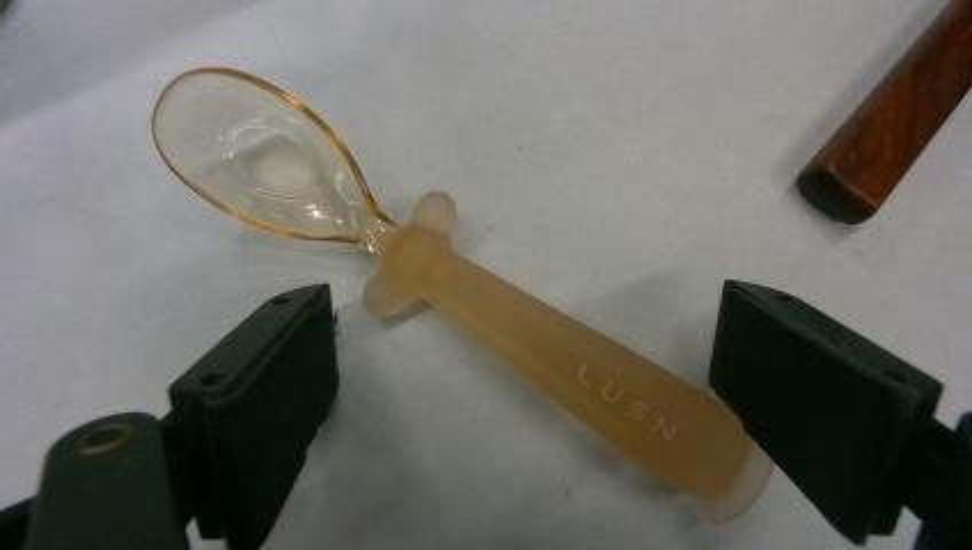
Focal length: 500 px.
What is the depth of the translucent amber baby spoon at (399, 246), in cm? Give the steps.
True span ≈ 14.8 cm
Opposite edges: (167, 90), (760, 490)
Span in the image = √((760 - 167)² + (490 - 90)²) = 715 px
Distance from the camera = focal length · true span / span in the image = 500 · 14.8 / 715 = 10.3 cm
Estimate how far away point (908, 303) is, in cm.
11.0
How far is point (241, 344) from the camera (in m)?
0.07
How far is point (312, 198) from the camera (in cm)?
10.8
